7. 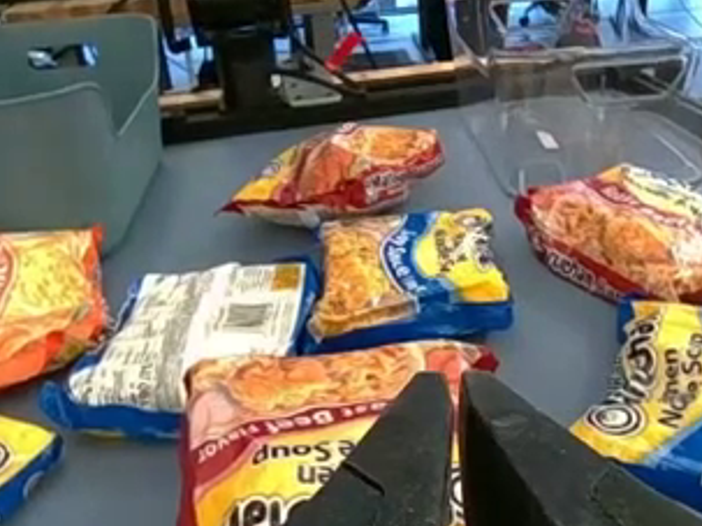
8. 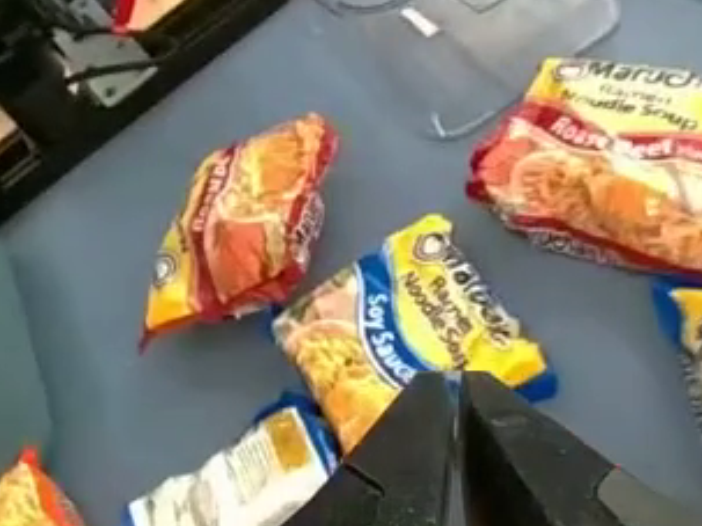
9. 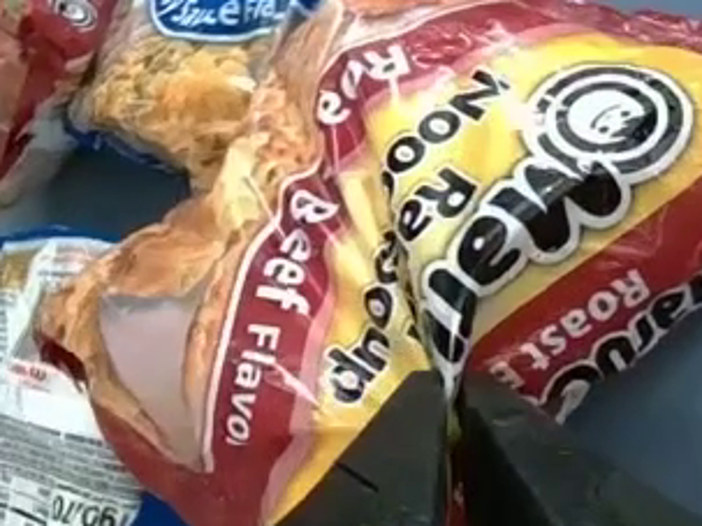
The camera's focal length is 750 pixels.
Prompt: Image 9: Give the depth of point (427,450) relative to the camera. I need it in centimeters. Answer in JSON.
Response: {"answer_cm": 7.8}

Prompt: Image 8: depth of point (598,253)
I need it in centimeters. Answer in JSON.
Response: {"answer_cm": 34.8}

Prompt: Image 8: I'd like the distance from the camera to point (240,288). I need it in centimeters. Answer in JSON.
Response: {"answer_cm": 38.3}

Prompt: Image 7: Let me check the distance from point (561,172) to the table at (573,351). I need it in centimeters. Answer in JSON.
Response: {"answer_cm": 21.7}

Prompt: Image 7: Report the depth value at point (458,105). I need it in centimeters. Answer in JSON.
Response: {"answer_cm": 71.8}

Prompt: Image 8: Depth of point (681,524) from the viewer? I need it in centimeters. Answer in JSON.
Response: {"answer_cm": 6.2}

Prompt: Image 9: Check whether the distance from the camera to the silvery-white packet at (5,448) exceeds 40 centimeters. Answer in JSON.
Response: {"answer": false}

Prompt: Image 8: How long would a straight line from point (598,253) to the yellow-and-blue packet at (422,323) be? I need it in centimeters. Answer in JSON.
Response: {"answer_cm": 9.1}

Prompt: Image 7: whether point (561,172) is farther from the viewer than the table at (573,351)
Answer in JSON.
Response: {"answer": true}

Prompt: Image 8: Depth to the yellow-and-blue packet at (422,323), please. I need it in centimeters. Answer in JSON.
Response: {"answer_cm": 33.6}

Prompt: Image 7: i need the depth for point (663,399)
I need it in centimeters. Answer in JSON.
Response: {"answer_cm": 26.8}

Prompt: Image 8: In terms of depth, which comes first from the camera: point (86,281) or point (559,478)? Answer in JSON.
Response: {"answer": "point (559,478)"}

